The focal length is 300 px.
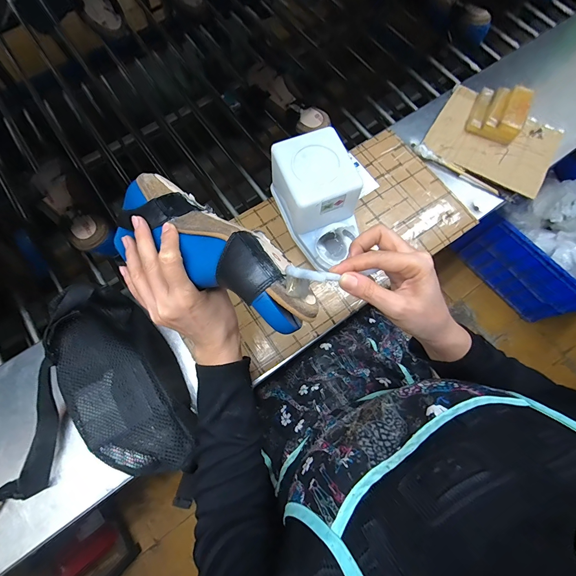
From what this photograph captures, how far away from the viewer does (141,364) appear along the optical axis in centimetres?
34.7

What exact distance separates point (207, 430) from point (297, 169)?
0.336 m

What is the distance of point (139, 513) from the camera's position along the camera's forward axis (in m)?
1.057

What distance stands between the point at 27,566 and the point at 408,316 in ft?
3.334

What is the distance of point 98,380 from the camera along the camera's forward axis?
0.350 metres

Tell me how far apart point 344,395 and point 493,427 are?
22.3 centimetres

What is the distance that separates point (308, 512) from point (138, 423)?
0.718 ft

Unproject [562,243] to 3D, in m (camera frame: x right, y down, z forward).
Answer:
(0.956, -0.157, 1.040)

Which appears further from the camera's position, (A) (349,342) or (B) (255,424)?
(A) (349,342)

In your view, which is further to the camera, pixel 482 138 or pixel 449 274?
pixel 449 274

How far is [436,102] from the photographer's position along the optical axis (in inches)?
22.83

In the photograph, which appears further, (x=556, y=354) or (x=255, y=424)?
(x=556, y=354)

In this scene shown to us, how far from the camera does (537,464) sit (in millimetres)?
168

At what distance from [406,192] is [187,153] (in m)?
0.429

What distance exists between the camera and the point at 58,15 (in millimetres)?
805

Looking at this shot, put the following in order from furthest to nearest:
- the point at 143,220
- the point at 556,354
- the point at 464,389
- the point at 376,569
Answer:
the point at 556,354
the point at 143,220
the point at 464,389
the point at 376,569

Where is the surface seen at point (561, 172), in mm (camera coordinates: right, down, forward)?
(1055, -449, 1149)

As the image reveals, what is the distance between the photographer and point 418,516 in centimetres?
16.6

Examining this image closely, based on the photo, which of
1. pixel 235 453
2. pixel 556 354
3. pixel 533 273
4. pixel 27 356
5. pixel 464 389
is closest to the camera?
pixel 464 389

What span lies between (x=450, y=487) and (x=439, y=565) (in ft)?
0.122

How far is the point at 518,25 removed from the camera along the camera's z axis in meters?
0.724

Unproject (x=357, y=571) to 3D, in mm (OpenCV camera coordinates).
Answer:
(37, 150, 158)

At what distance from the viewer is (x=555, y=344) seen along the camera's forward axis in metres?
1.244
